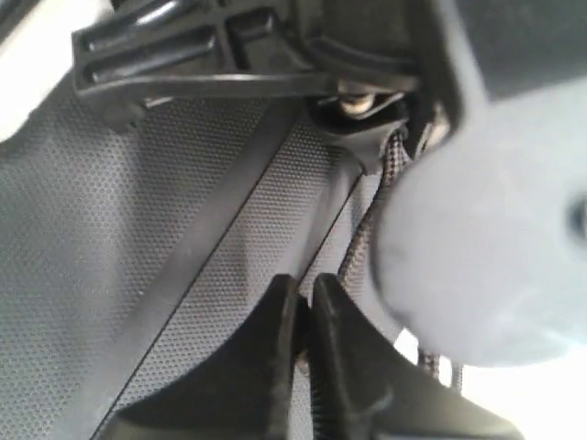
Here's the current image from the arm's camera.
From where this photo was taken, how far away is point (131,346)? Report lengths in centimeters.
15.0 centimeters
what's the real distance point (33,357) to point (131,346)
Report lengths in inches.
1.1 inches
